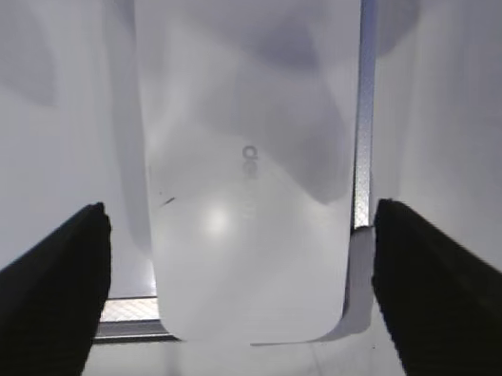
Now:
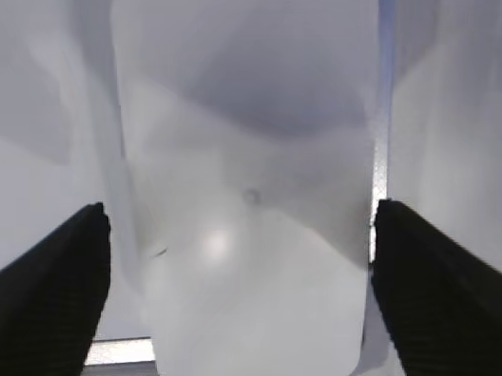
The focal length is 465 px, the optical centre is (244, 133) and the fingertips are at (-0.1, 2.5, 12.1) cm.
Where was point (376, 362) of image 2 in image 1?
[359, 327]
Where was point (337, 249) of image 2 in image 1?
[323, 205]
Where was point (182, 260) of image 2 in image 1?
[185, 209]
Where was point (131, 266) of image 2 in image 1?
[138, 221]
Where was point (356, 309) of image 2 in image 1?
[338, 267]
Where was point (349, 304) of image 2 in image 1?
[332, 263]
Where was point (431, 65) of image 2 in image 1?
[410, 51]
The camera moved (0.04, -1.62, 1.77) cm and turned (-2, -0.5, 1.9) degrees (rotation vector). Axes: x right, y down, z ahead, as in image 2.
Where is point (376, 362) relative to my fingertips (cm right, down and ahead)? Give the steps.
In image 1: (359, 327)
Lens distortion: small
Without the rotation = (359, 327) rotated by (2, 0.5, -1.9) degrees = (368, 305)
Parallax in y = 305 - 362 = -57 px
Pixels from centre = 305 - 133 = 172 px
Depth = (focal length · move down - pixels from centre · move ahead) / parallax = (465 · (-1.62) - 172 · 1.77) / (-57) = (-753.3 - 304.44) / (-57) = -1057.74 / (-57) = 18.6 cm
Right of the camera = (x - centre x) · depth / focal length = (376 - 244) · 18.6 / 465 = 5.3 cm
Down from the camera = (y - centre y) · depth / focal length = (362 - 133) · 18.6 / 465 = 9.2 cm
Offset = (right, down, depth) - fingertips = (5.3, 9.2, 18.6) - (-0.1, 2.5, 12.1) = (5.4, 6.7, 6.5) cm
Would closing now pinch that exact spot? no
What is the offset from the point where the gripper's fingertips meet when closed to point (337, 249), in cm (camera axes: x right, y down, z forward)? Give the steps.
In image 1: (323, 205)
Lens distortion: small
Without the rotation = (323, 205) rotated by (2, 0.5, -1.9) degrees = (329, 186)
Parallax in y = 186 - 249 = -63 px
Pixels from centre = 186 - 133 = 53 px
Depth = (focal length · move down - pixels from centre · move ahead) / parallax = (465 · (-1.62) - 53 · 1.77) / (-63) = (-753.3 - 93.81) / (-63) = -847.11 / (-63) = 13.4 cm
Right of the camera = (x - centre x) · depth / focal length = (337 - 244) · 13.4 / 465 = 2.7 cm
Down from the camera = (y - centre y) · depth / focal length = (249 - 133) · 13.4 / 465 = 3.3 cm
Offset = (right, down, depth) - fingertips = (2.7, 3.3, 13.4) - (-0.1, 2.5, 12.1) = (2.8, 0.8, 1.3) cm
Would closing now pinch that exact spot? maybe
